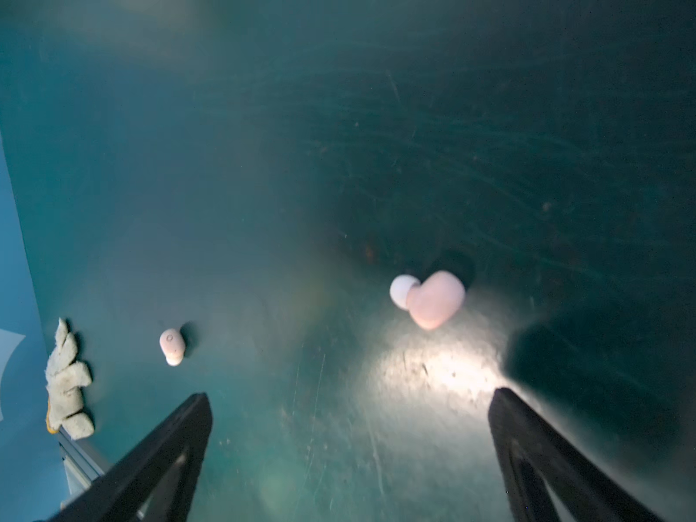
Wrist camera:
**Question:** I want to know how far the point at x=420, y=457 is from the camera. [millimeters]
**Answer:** 137 mm or so.

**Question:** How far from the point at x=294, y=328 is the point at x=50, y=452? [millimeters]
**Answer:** Best guess: 732 mm.

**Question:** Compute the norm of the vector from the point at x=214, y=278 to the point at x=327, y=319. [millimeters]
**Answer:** Looks like 95 mm.

